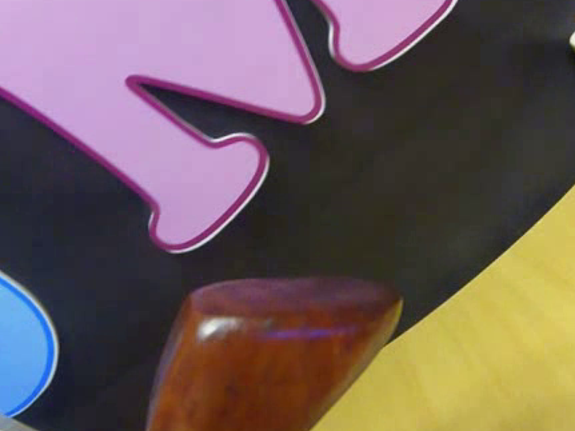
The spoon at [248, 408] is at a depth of 5.9 centimeters.
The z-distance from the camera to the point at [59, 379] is 36.8 centimeters.
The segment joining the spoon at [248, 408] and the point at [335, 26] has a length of 31.0 centimeters.
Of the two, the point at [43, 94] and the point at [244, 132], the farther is the point at [244, 132].
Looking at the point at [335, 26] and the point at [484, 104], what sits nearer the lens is the point at [335, 26].
